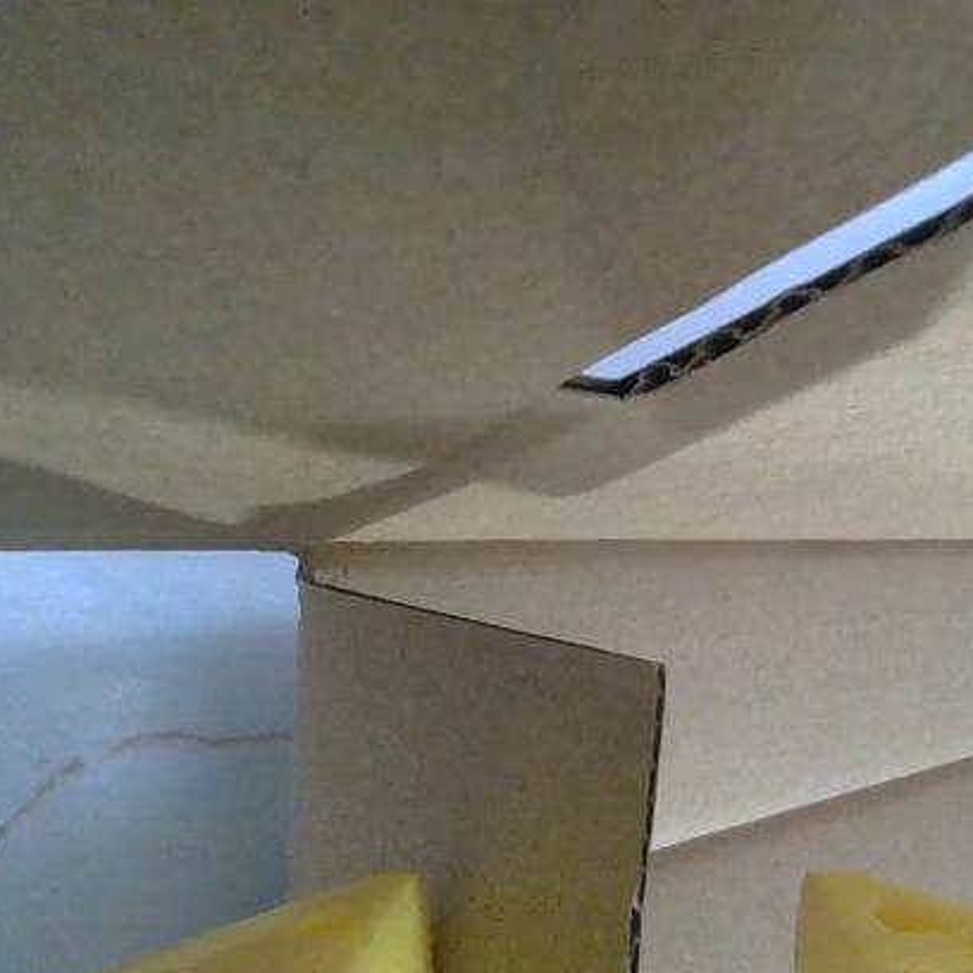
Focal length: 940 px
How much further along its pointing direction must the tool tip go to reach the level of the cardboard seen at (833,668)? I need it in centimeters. 9.5 cm forward.
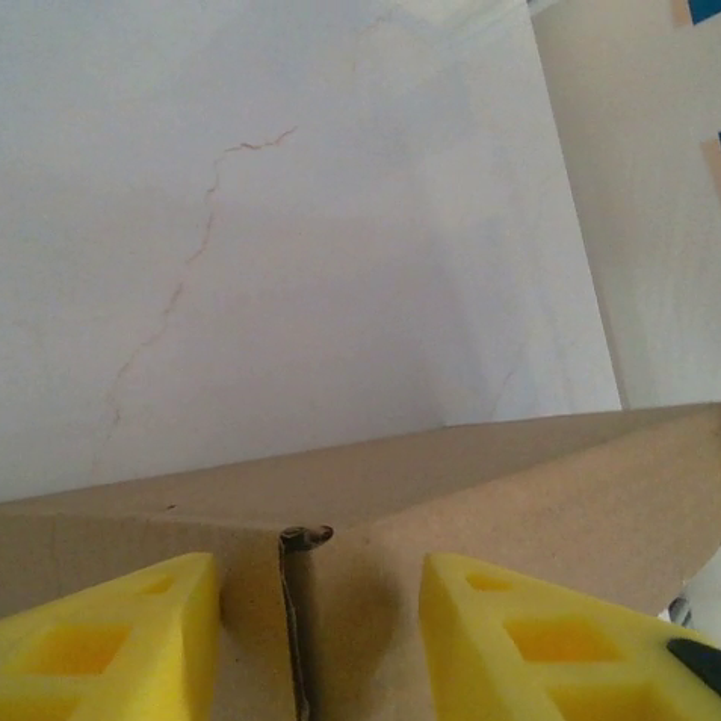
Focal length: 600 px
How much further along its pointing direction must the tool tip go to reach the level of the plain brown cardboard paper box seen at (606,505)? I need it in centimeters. 5.6 cm forward.
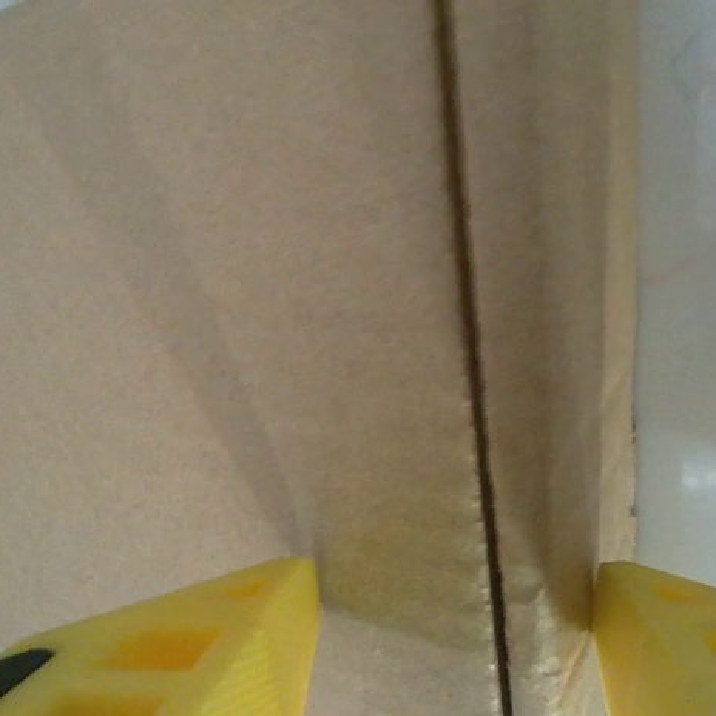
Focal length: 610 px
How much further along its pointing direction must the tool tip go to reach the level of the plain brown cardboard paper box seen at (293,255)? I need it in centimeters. 2.5 cm forward.
